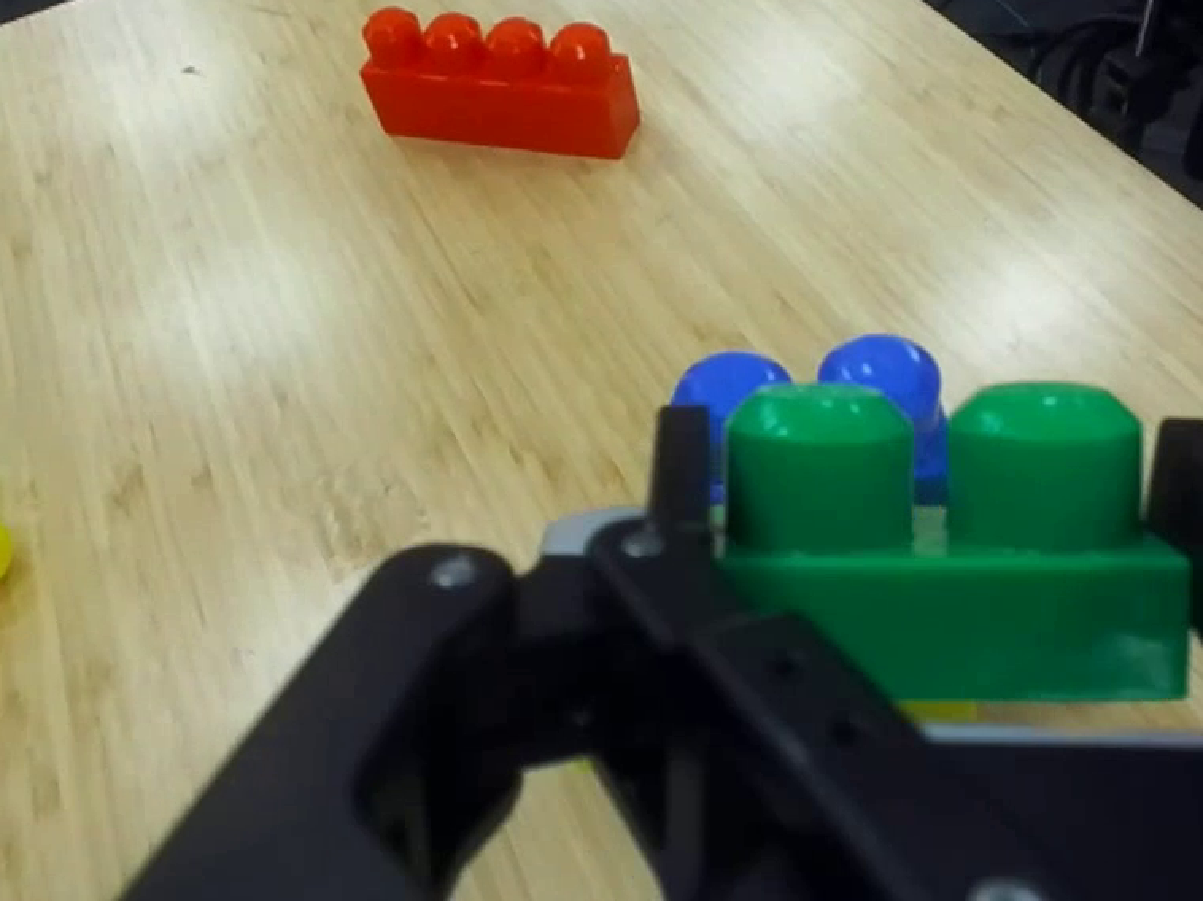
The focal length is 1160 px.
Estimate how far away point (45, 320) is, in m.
0.528
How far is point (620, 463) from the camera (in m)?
0.440
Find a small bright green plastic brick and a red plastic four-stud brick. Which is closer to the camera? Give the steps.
Small bright green plastic brick: pixel (960, 510), depth ≈ 15.9 cm
Red plastic four-stud brick: pixel (498, 77), depth ≈ 54.3 cm
Depths: 15.9 < 54.3
Closer: small bright green plastic brick
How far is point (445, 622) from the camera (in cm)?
10.5
